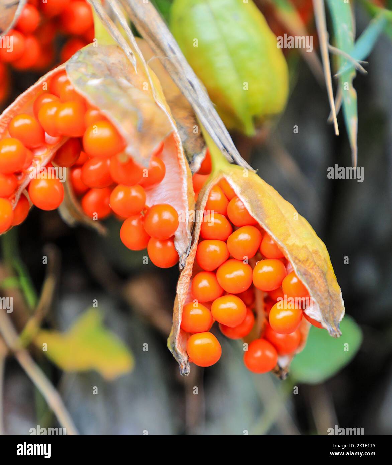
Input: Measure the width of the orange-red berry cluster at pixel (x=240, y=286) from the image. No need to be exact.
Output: Somewhere near 0.02 metres.
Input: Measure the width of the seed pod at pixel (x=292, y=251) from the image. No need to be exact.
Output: Somewhere near 0.03 metres.
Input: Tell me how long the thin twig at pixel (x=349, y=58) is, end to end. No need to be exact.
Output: Roughly 0.01 metres at its longest.
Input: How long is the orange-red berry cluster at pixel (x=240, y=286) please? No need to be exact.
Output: Somewhere around 0.04 metres.
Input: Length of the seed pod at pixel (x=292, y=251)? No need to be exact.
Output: Around 0.05 metres long.
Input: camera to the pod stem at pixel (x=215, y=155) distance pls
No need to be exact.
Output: 0.15 metres or so.
